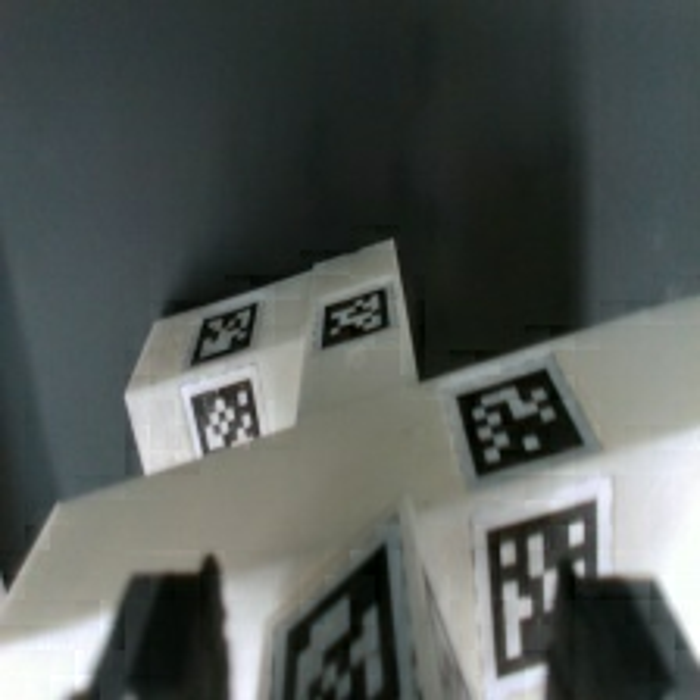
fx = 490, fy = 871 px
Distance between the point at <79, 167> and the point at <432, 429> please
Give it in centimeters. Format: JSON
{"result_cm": 13.9}
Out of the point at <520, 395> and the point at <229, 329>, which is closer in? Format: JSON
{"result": "point at <520, 395>"}
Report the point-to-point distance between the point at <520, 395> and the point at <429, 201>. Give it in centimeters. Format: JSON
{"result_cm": 8.5}
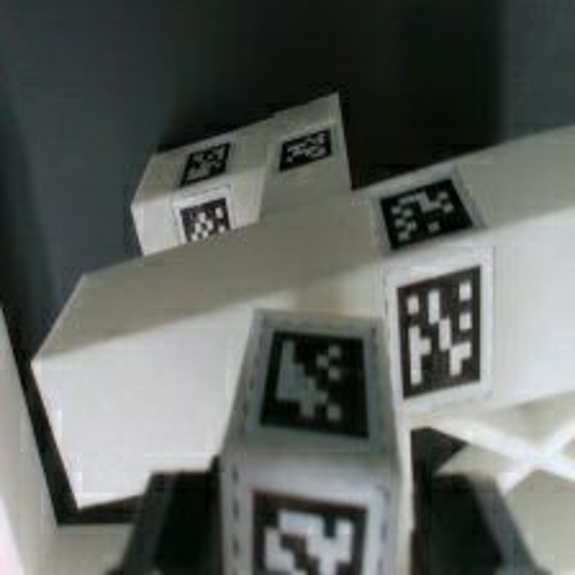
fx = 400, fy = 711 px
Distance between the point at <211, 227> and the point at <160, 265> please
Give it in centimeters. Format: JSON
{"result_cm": 4.9}
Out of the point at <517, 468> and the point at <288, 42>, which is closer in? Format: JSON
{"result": "point at <517, 468>"}
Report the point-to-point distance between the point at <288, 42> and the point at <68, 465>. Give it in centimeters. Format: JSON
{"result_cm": 12.9}
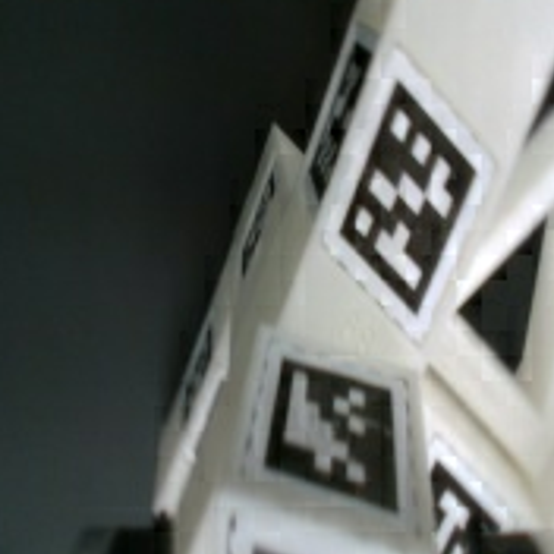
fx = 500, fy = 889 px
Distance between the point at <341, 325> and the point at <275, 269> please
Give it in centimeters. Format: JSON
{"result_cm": 2.4}
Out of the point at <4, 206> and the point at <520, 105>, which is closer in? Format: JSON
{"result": "point at <520, 105>"}
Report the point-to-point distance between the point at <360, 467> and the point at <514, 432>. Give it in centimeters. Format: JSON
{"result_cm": 6.3}
